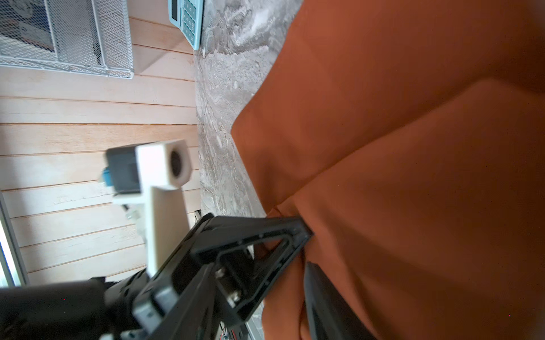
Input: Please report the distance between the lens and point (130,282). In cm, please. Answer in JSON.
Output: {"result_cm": 14.6}
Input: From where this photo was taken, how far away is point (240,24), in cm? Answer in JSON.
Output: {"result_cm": 23.5}
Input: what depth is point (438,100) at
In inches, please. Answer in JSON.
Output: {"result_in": 3.0}
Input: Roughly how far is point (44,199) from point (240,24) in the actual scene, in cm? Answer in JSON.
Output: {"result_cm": 59.1}
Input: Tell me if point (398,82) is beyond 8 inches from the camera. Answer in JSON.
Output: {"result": false}
